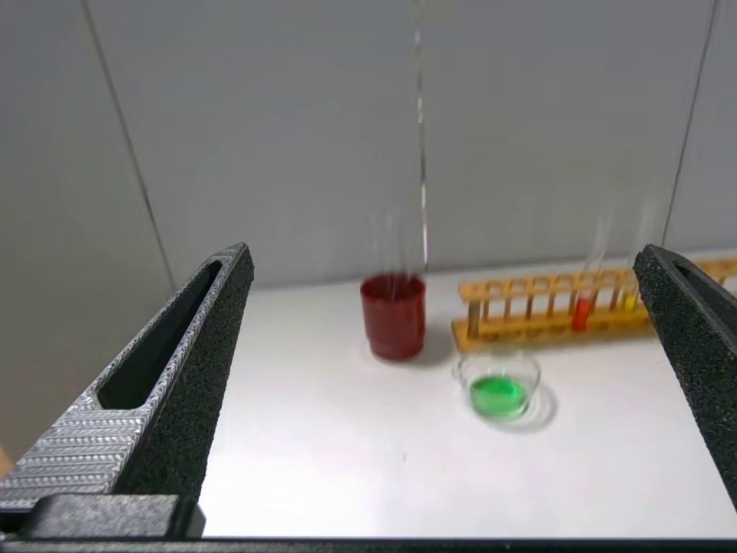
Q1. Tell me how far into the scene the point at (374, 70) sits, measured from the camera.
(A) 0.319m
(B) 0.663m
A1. (B)

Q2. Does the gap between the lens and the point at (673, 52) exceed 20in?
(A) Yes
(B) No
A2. (A)

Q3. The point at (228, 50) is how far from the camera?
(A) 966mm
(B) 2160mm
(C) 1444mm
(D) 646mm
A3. (D)

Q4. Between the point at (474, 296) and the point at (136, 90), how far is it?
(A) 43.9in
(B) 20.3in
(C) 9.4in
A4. (B)

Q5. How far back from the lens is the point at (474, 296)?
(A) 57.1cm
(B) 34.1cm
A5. (A)

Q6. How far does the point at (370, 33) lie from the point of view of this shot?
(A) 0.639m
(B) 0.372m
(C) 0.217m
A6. (A)

